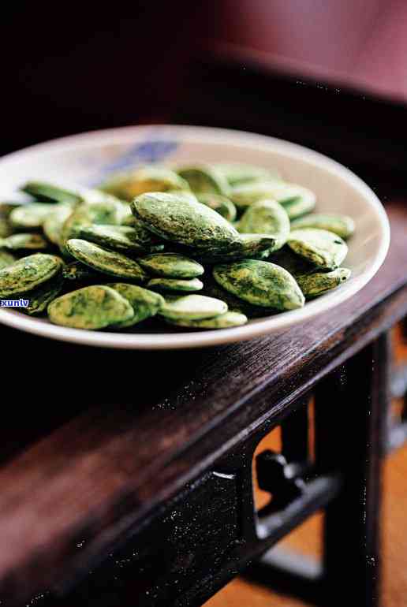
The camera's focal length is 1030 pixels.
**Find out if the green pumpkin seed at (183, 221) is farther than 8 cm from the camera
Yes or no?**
yes

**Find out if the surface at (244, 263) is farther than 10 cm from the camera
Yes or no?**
yes

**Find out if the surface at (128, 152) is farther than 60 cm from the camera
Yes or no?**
no

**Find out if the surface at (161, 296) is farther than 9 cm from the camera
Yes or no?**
yes

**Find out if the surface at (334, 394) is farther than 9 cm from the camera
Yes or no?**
yes

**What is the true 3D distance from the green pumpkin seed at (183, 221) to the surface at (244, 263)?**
Just about 13 mm.

